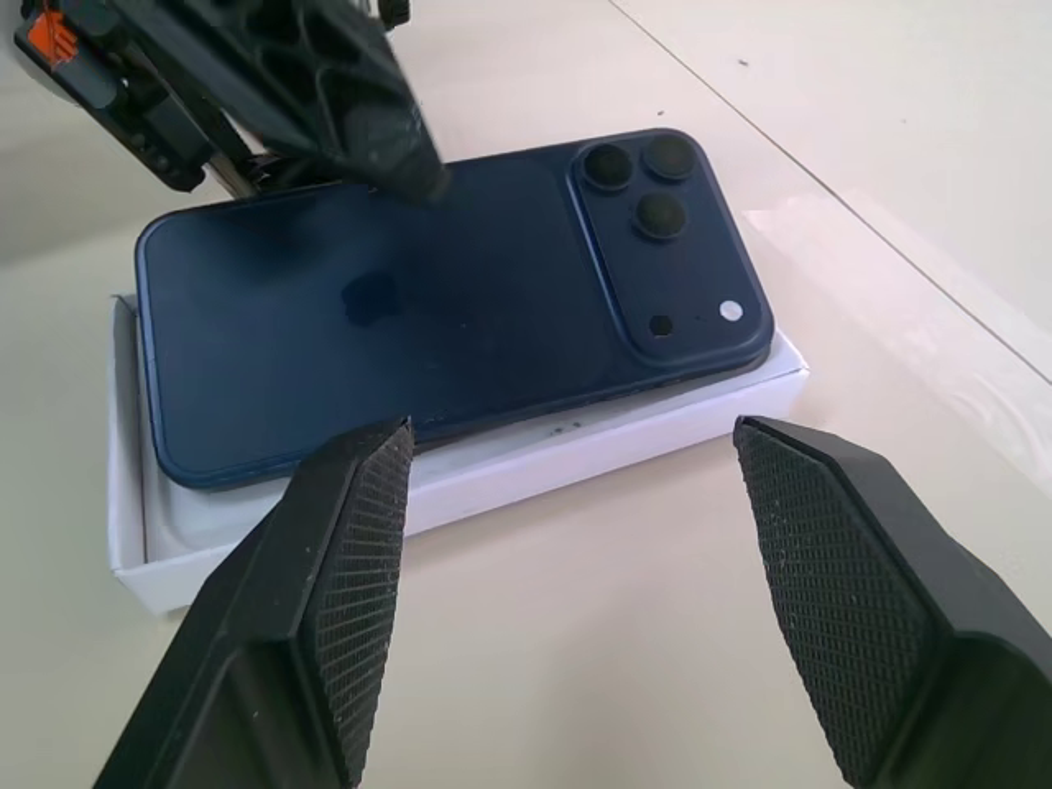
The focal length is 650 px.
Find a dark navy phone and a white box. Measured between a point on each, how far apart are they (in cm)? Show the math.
Dark navy phone: at (579, 272), depth ≈ 17.0 cm
White box: at (170, 533), depth ≈ 14.5 cm
Offset in the image plane ≈ 11.4 cm
Depth offset = 17.0 − 14.5 = 2.5 cm
Total distance = √(offset in the image plane² + depth offset²) = √(11.4² + 2.5²) = 11.7 cm
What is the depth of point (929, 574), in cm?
6.1
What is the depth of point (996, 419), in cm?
19.5
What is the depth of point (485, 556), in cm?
16.1
